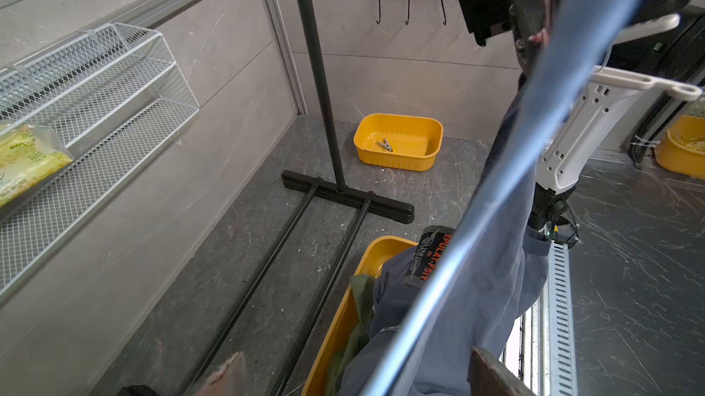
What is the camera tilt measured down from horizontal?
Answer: Around 48°.
